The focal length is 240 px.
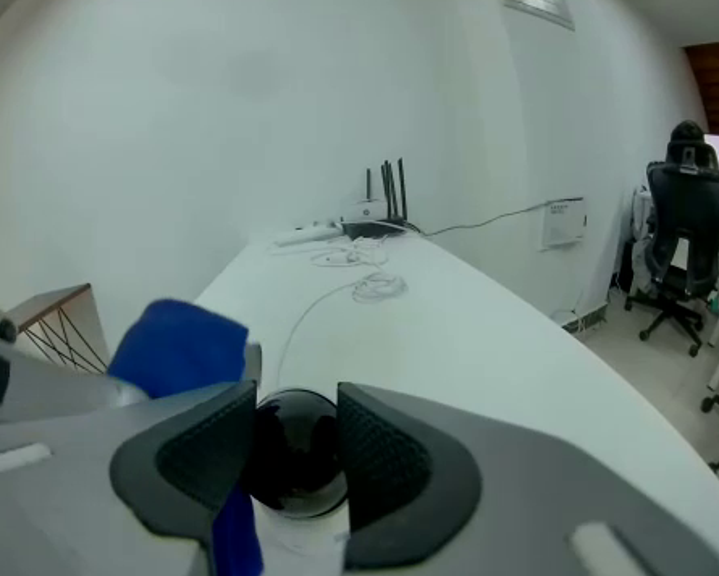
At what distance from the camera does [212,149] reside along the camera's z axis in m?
0.724

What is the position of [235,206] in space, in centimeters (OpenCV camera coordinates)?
(-47.7, -31.9, 83.5)

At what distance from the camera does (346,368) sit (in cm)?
28.6

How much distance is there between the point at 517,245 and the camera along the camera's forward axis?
3.133ft

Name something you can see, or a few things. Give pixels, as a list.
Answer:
- cloth (173, 345)

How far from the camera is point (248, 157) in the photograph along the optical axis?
0.775 metres

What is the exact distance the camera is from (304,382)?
0.267m

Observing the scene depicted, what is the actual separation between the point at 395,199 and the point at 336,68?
565 mm

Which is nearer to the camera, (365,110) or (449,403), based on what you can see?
(449,403)

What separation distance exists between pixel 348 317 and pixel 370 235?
1.384 feet

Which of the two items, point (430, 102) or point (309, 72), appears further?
point (430, 102)

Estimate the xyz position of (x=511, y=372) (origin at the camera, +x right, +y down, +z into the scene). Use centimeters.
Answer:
(16.7, 9.2, 25.4)

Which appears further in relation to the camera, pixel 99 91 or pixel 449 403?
pixel 99 91

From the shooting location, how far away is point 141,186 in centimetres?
69.3

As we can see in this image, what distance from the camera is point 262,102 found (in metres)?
0.703

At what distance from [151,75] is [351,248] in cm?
105.0

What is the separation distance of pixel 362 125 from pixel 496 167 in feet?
1.898

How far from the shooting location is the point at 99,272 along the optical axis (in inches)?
30.16
